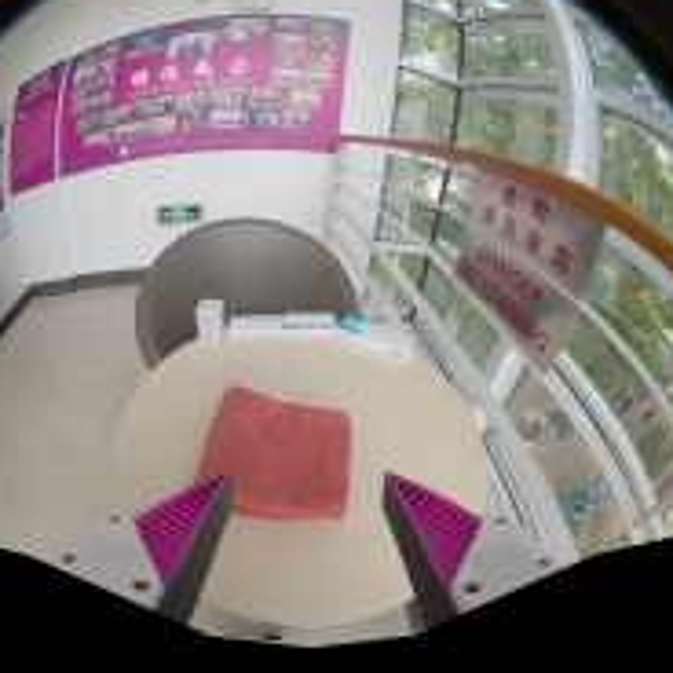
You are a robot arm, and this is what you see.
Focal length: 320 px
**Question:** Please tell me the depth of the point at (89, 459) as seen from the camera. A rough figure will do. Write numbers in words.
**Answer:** One hundred one centimetres.

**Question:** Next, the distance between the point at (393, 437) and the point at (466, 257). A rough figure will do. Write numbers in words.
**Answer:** Fifty-three centimetres.

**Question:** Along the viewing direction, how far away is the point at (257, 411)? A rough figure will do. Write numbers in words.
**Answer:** Forty-two centimetres.

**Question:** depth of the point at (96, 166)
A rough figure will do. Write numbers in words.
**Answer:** One hundred sixty-two centimetres.

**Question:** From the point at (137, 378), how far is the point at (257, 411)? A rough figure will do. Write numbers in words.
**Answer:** One hundred forty-one centimetres.

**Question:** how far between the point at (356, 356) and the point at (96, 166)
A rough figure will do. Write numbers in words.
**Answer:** Two hundred forty-eight centimetres.

